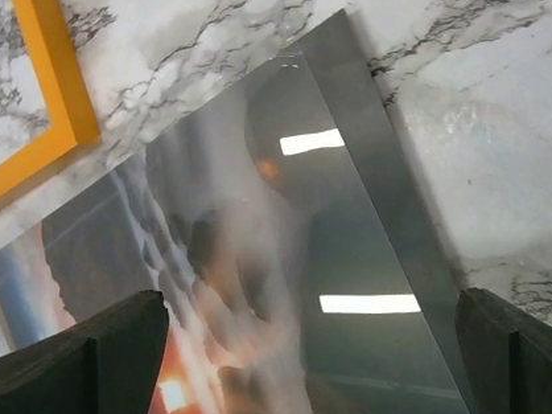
Of the surface at (239,401) and the surface at (333,29), which lies nearer to the camera? Reply in plain English.
The surface at (333,29) is in front.
Of the surface at (355,78) and the surface at (506,82), which lies nearer to the camera? Reply in plain English.
The surface at (506,82) is in front.
Of the surface at (456,368) and the surface at (279,291), which lies nearer to the camera? Reply in plain English.
The surface at (456,368) is in front.
Give the depth of the surface at (213,113) relative to the camera. Reply in plain English.
That's 29.1 cm.
Could you work out the distance between the surface at (456,368) and the surface at (333,29)? Reply in plain English.
Just about 16.3 cm.
Estimate the distance that separates the surface at (213,113) and the surface at (279,291). Reply in plain English.
Roughly 10.3 cm.
